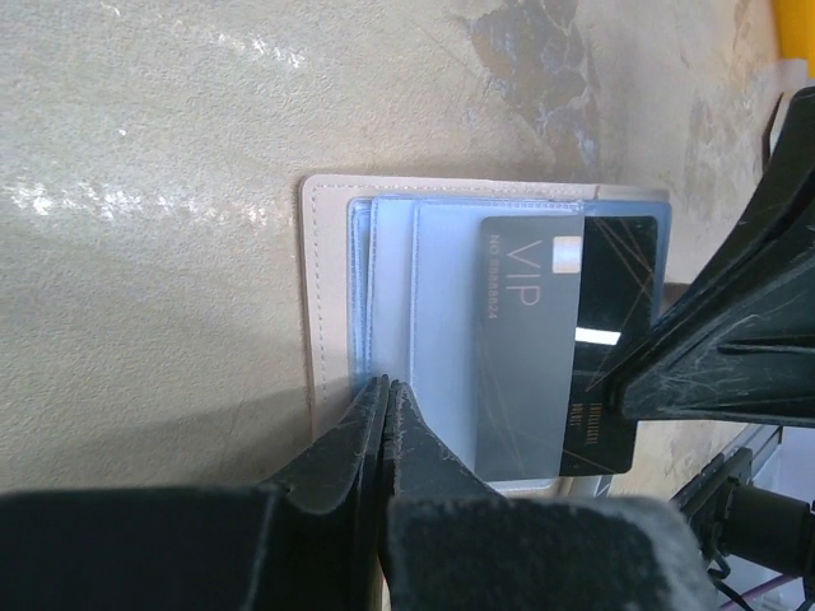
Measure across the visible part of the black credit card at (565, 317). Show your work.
Actual size ≈ 8.4 cm
Edges: (564, 474), (567, 216)
Size in the image = sqrt((567 - 564)^2 + (474 - 216)^2) = 258 px
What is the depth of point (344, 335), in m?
0.143
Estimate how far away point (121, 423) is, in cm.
10.7
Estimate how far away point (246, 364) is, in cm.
12.6
